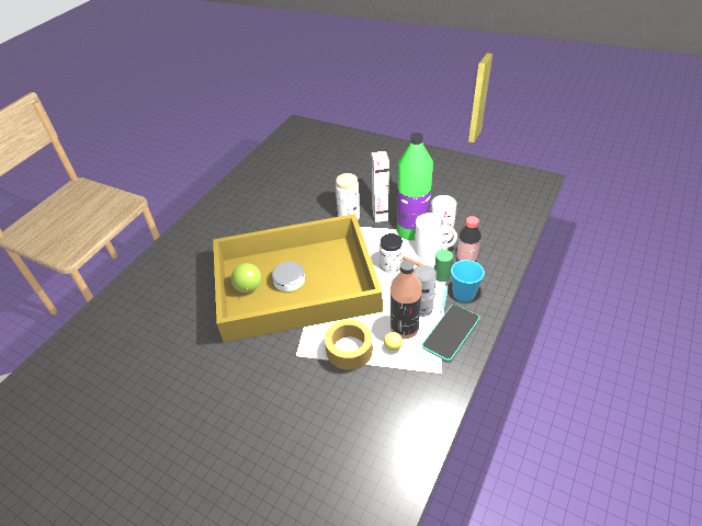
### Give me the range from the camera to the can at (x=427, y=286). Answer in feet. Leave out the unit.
4.0

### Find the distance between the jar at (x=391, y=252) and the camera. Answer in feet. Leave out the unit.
4.5

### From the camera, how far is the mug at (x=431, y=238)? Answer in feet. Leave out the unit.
4.5

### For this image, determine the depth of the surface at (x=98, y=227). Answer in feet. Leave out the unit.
6.3

